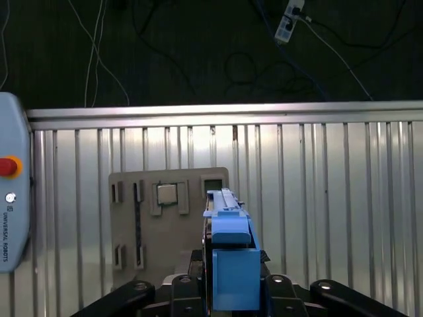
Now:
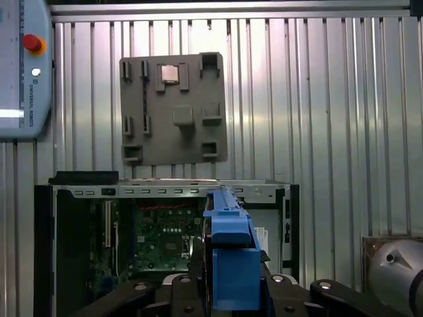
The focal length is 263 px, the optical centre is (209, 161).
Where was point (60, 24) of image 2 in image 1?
[40, 132]
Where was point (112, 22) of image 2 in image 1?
[99, 129]
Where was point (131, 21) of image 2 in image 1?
[121, 128]
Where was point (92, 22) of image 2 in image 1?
[76, 129]
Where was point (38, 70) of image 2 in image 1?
[13, 195]
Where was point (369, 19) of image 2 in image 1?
[396, 123]
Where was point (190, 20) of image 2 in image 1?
[190, 127]
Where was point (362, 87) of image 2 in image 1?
[388, 201]
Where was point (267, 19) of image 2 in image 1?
[279, 124]
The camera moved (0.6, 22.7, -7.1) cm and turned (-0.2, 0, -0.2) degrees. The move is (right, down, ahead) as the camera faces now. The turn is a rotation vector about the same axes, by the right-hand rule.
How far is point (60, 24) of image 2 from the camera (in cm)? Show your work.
Match in image 1: (40, 132)
Lens distortion: small
Without the rotation = (40, 132) rotated by (0.2, 0, 0.2) degrees = (40, 130)
Parallax in y = 130 - 24 = 106 px
Pixels from centre = 130 - 161 = -31 px
Depth = (focal length × move down - pixels from centre × move ahead) / parallax = (263 × 22.7 - (-31) × (-7.1)) / 106 = (5970.1 - 220.1) / 106 = 5750 / 106 = 54.2 cm
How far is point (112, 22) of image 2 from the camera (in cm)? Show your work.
Match in image 1: (99, 129)
Lens distortion: small
Without the rotation = (99, 129) rotated by (0.2, 0, 0.2) degrees = (99, 128)
Parallax in y = 128 - 22 = 106 px
Pixels from centre = 128 - 161 = -33 px
Depth = (focal length × move down - pixels from centre × move ahead) / parallax = (263 × 22.7 - (-33) × (-7.1)) / 106 = (5970.1 - 234.3) / 106 = 5735.8 / 106 = 54.1 cm
